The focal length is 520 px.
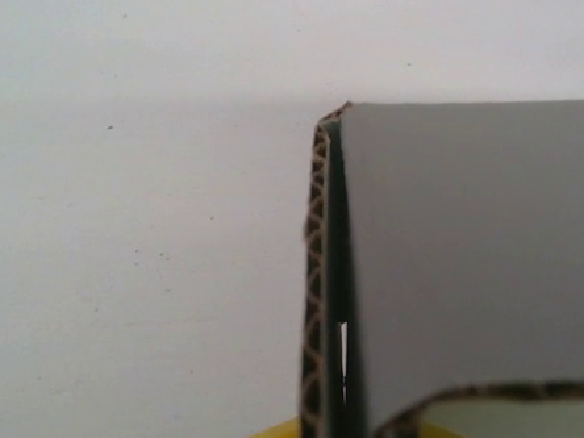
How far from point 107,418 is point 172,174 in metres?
0.11

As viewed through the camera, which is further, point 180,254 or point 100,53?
point 100,53

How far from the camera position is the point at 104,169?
0.770 feet

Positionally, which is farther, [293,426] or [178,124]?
[178,124]

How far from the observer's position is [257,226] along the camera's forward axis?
23.1 centimetres

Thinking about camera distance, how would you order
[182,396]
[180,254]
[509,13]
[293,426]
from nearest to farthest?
[293,426]
[182,396]
[180,254]
[509,13]

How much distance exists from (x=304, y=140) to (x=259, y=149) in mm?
24

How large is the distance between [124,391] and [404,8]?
0.27 meters

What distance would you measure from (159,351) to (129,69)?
145 mm

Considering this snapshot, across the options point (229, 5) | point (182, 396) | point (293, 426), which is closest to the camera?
point (293, 426)

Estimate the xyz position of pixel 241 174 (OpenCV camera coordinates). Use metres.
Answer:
(-0.023, -0.021, 0.244)

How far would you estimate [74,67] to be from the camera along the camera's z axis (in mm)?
261

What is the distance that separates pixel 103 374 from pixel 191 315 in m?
0.04

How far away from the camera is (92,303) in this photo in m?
0.20

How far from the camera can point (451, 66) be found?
308mm

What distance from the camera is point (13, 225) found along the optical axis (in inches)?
8.46

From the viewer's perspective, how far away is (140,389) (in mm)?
189

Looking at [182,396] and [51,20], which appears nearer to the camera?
[182,396]

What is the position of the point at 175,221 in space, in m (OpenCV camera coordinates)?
(-0.050, 0.001, 0.227)

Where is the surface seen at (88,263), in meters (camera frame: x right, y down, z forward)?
(-0.081, 0.018, 0.211)

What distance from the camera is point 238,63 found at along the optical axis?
0.918 ft

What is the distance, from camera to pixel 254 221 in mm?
232

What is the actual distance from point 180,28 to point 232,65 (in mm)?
36
